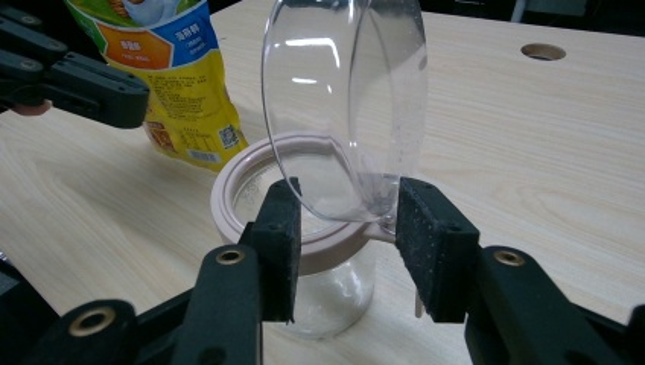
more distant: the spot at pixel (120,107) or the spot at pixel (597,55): The spot at pixel (597,55).
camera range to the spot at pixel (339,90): 89 mm.
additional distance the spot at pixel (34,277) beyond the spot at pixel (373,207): 143 mm.
